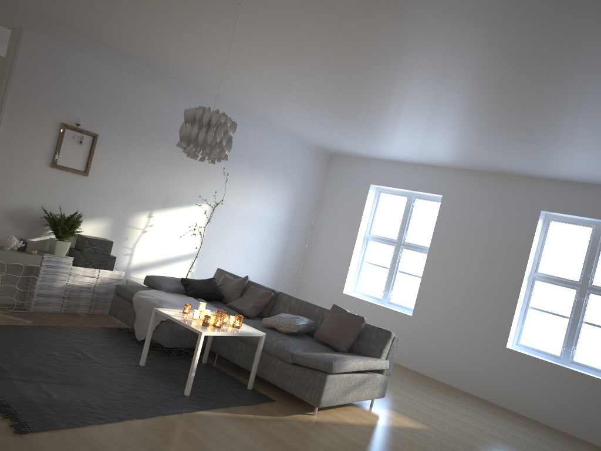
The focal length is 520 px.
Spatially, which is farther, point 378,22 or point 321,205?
point 321,205

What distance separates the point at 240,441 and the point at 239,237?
4225 mm

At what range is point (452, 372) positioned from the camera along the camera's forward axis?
6.68 metres

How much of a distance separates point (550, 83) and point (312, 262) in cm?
539

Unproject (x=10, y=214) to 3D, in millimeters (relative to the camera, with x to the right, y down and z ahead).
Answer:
(-2848, -188, 5117)

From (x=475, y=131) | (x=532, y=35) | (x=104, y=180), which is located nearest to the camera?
(x=532, y=35)

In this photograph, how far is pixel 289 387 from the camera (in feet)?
14.4

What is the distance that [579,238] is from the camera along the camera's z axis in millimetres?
6217

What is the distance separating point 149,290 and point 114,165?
4.92 ft

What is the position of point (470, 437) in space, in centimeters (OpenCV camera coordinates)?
(154, 185, 473)

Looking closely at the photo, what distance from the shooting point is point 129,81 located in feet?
18.9

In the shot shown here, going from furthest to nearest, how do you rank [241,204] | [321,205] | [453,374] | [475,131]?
[321,205]
[241,204]
[453,374]
[475,131]

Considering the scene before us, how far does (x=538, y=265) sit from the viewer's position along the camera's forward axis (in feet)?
21.1

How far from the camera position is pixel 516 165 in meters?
5.99

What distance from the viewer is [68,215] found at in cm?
555

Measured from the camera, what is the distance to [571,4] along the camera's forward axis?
2.46 meters

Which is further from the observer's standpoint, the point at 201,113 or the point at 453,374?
the point at 453,374

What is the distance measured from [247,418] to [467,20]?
3023 mm

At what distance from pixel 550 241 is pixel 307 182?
362 cm

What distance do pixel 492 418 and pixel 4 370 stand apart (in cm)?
467

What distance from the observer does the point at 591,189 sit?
5.99 meters

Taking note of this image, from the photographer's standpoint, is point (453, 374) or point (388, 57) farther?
point (453, 374)

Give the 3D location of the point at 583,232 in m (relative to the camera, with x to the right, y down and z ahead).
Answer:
(3.37, -0.02, 6.20)
